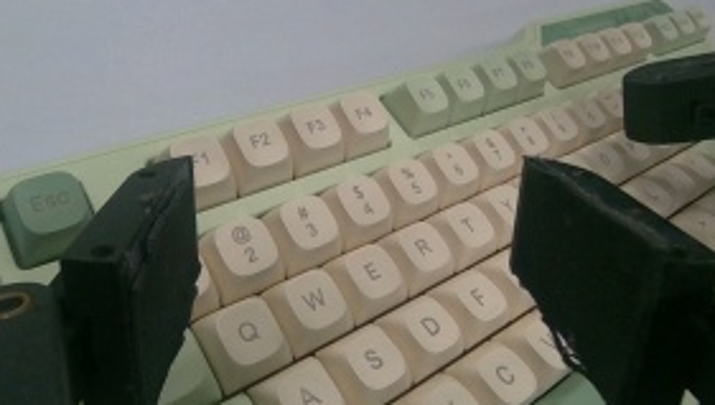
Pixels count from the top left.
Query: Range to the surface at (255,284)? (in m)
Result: 0.132 m
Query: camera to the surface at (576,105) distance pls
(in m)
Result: 0.221 m
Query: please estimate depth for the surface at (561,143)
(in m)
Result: 0.206 m
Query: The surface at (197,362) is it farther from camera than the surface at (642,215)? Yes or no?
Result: Yes
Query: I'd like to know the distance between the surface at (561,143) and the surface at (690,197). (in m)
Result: 0.056 m
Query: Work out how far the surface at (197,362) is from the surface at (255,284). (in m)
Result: 0.024 m
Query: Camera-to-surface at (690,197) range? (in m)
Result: 0.218 m
